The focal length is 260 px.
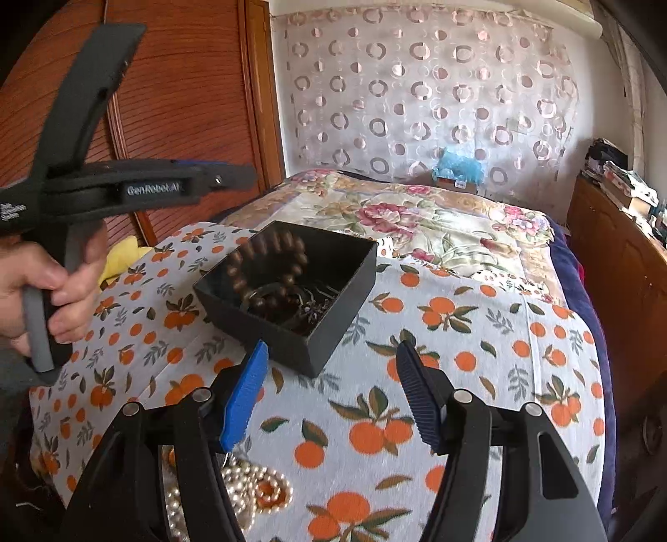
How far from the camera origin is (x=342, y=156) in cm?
195.8

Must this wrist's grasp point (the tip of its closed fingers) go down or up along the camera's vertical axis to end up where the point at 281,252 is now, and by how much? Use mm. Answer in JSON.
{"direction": "up", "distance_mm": 70}

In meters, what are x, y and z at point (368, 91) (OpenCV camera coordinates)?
(0.270, -1.409, 1.516)

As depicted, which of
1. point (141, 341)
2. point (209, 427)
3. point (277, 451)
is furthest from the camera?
point (141, 341)

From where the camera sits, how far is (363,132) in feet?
5.749

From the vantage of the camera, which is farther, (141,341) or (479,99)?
(479,99)

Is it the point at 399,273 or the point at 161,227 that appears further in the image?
the point at 161,227

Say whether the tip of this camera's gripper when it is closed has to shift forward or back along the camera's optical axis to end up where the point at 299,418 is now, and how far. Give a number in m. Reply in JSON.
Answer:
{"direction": "forward", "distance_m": 0.042}

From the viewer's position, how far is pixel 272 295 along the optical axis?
0.253 metres

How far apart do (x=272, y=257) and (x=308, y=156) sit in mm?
2082

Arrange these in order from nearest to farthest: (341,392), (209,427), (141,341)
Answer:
(209,427) → (341,392) → (141,341)

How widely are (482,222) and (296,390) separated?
1.072 m

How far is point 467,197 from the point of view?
3.559 feet

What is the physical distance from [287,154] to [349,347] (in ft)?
7.607

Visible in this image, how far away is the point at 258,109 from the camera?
1.049 metres

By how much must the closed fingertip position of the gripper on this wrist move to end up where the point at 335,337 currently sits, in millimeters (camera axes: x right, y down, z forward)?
(1, 10, 78)

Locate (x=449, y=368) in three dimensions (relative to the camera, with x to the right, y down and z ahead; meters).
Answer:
(0.099, 0.073, 0.192)

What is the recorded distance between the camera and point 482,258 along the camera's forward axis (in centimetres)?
75.8

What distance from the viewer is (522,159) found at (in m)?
1.297

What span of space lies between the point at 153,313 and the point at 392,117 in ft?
6.358

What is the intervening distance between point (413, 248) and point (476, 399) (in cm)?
79.1

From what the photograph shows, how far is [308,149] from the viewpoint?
2.028 meters

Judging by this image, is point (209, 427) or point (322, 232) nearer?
point (209, 427)

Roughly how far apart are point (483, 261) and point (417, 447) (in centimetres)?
76.6

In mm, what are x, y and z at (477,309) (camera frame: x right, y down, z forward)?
(152, 29, 238)

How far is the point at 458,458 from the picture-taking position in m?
0.049

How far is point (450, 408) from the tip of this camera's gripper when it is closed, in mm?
70
